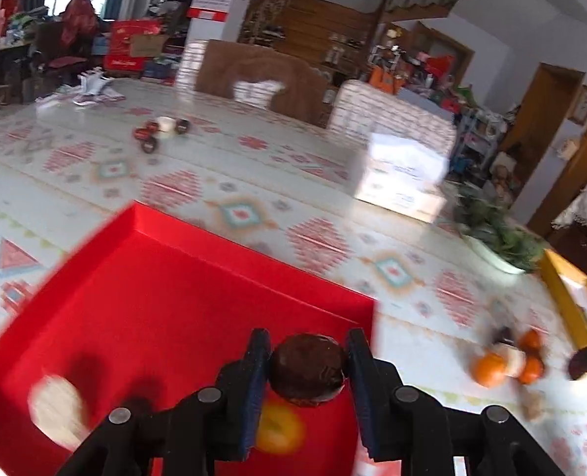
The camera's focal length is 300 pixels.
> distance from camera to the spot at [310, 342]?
Its depth is about 102 millimetres.
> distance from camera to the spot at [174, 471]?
Its depth is about 45 millimetres.
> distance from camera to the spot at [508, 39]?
Its depth is about 3022 millimetres.
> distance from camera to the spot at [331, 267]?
Its depth is about 311 millimetres.
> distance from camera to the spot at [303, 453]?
Its depth is about 157 millimetres.
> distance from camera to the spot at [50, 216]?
Its depth is about 244 millimetres.
